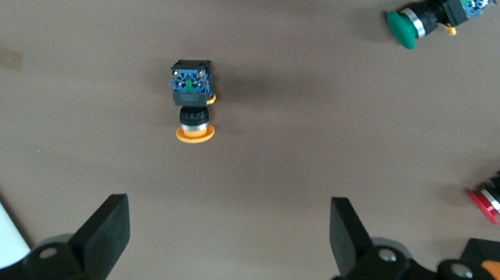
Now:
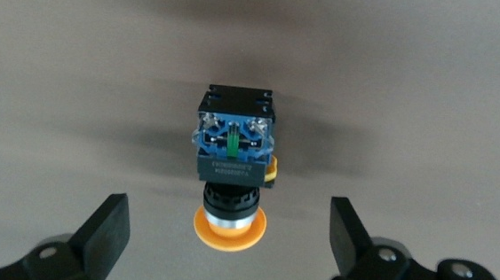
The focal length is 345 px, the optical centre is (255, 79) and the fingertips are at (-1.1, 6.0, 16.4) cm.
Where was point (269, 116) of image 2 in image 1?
[204, 69]
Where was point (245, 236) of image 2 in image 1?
[203, 135]
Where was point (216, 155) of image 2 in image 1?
[181, 91]
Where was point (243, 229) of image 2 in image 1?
[202, 132]
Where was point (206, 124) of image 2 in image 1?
[175, 76]
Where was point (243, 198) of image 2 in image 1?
[198, 113]
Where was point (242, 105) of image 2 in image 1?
[192, 65]
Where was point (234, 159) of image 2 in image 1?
[190, 92]
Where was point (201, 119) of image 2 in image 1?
[173, 73]
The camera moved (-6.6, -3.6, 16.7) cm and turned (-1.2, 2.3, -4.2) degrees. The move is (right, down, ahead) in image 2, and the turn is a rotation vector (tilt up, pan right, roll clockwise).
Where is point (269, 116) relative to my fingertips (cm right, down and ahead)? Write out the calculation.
Match in image 1: (204, 69)
Lens distortion: small
Without the rotation = (204, 69) rotated by (1.2, -2.3, 4.2) degrees = (191, 57)
Shift in x = 191 − 269 = -78 px
Pixels from centre = 191 − 255 = -64 px
Depth = (focal length × move right − pixels from centre × move ahead) ÷ shift = (345 × (-6.6) − (-64) × 16.7) ÷ (-78) = (-2277 − (-1068.8)) ÷ (-78) = -1208.2 ÷ (-78) = 15.5 cm
Right of the camera = (x − centre x) × depth ÷ focal length = (269 − 255) × 15.5 ÷ 345 = 0.6 cm
Down from the camera = (y − centre y) × depth ÷ focal length = (116 − 79) × 15.5 ÷ 345 = 1.7 cm
From the fingertips = (right, down, depth) − fingertips = (0.6, 1.7, 15.5) − (-1.1, 6.0, 16.4) = (1.7, -4.3, -0.9) cm
Between the fingers? no
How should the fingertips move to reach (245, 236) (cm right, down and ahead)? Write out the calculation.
Match in image 1: (203, 135)
Lens distortion: small
Without the rotation = (203, 135) rotated by (1.2, -2.3, 4.2) degrees = (185, 124)
Shift in y = 124 − 236 = -112 px
Pixels from centre = 124 − 79 = 45 px
Depth = (focal length × move down − pixels from centre × move ahead) ÷ shift = (345 × (-3.6) − 45 × 16.7) ÷ (-112) = (-1242 − 751.5) ÷ (-112) = -1993.5 ÷ (-112) = 17.8 cm
Right of the camera = (x − centre x) × depth ÷ focal length = (245 − 255) × 17.8 ÷ 345 = -0.5 cm
Down from the camera = (y − centre y) × depth ÷ focal length = (236 − 79) × 17.8 ÷ 345 = 8.1 cm
From the fingertips = (right, down, depth) − fingertips = (-0.5, 8.1, 17.8) − (-1.1, 6.0, 16.4) = (0.6, 2.1, 1.4) cm
Between the fingers? no
